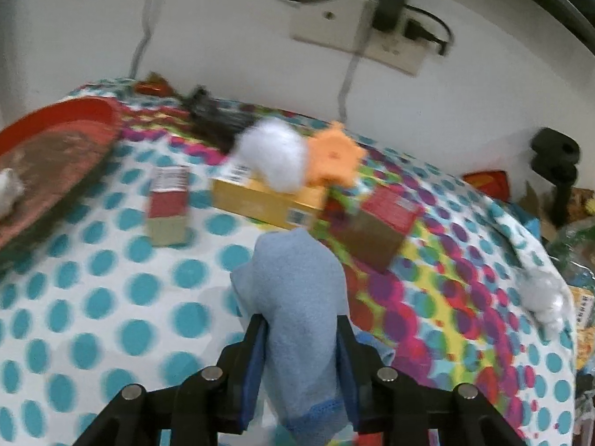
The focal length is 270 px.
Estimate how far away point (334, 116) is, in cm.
35.0
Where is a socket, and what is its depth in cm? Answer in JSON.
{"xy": [336, 23], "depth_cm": 24.6}
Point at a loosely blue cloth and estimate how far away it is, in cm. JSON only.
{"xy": [292, 280], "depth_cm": 10.3}
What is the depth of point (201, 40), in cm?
29.7
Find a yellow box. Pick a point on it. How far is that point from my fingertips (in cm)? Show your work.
Where the fingertips would meet: at (300, 324), depth ≈ 12.9 cm
Yellow box: at (240, 192), depth ≈ 19.8 cm
Ahead = object depth − fingertip depth = 19.8 − 12.9 = 6.9 cm
Right of the fingertips ≈ -4.4 cm
Down from the fingertips ≈ -7.9 cm
Straight-line distance = √(ahead² + right² + down²) = √(6.9² + (-4.4)² + (-7.9)²) = 11.4 cm
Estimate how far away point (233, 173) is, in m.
0.200
